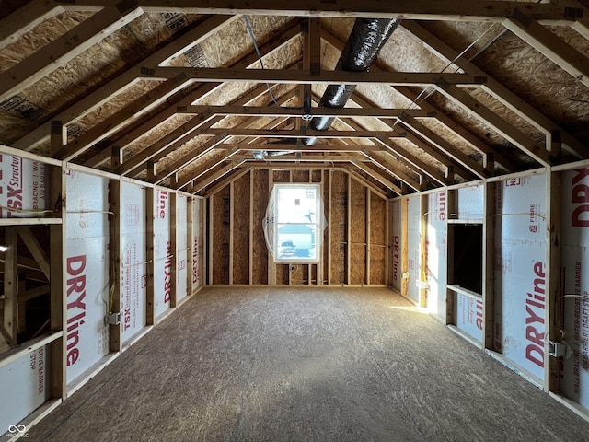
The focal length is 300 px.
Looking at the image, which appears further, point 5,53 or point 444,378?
point 444,378

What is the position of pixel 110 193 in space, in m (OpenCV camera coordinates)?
(-2.11, -0.31, 3.39)

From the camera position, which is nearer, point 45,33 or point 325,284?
point 45,33

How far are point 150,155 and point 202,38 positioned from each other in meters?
1.69

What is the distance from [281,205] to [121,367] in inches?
182

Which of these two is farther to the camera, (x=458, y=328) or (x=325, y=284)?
(x=325, y=284)

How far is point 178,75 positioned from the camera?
96.7 inches

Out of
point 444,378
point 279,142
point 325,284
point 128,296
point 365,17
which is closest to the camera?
point 365,17

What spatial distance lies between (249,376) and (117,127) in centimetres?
269

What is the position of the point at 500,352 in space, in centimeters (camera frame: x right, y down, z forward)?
(237, 151, 341)

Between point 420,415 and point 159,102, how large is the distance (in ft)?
11.9

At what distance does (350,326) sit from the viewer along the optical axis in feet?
14.1

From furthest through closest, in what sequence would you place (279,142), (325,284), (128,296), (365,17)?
(325,284), (279,142), (128,296), (365,17)

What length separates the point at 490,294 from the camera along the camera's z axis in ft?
11.6

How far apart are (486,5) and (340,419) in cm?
299

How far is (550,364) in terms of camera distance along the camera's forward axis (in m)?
2.64

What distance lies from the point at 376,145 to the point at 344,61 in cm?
292

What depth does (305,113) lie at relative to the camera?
10.8ft

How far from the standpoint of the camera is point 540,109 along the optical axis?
8.59 feet

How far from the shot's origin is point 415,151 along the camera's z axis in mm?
4672

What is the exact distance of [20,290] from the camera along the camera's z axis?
9.77 feet

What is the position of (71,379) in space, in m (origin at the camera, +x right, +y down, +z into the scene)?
(-2.07, 1.47, 2.74)

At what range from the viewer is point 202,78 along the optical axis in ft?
8.32
